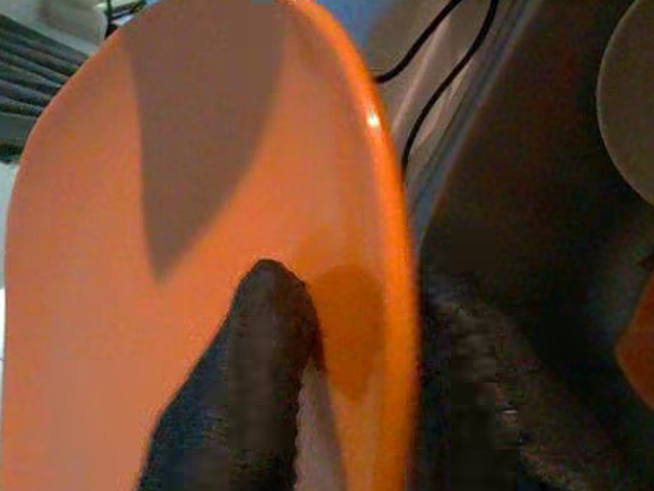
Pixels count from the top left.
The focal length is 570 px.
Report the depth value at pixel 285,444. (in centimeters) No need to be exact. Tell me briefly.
Pixel 285,444 lies at roughly 6 centimeters from the camera.
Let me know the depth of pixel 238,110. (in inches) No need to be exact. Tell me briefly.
The camera sees pixel 238,110 at a depth of 5 inches.
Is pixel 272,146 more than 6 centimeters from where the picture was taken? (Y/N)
Y
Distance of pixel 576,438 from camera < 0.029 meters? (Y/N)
N
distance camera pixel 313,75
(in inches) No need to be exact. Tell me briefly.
Seen from the camera, pixel 313,75 lies at a depth of 4 inches.
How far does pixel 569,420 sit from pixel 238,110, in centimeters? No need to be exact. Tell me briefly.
The Euclidean distance from pixel 238,110 to pixel 569,420 measures 10 centimeters.
